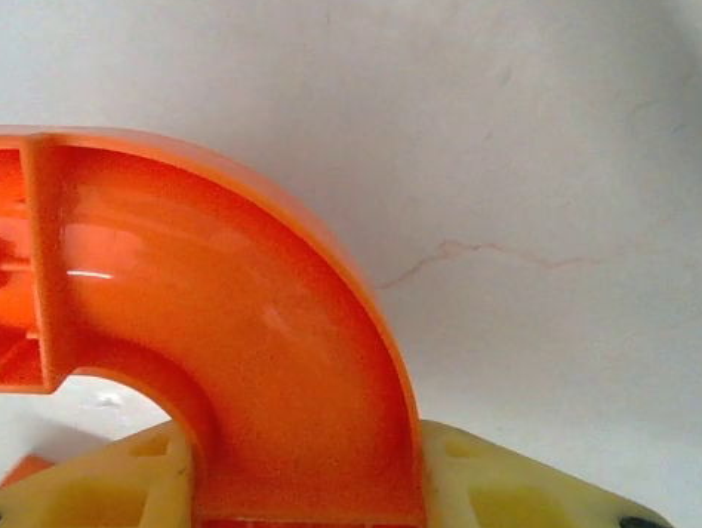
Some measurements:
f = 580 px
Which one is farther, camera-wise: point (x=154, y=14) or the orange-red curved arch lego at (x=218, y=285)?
point (x=154, y=14)
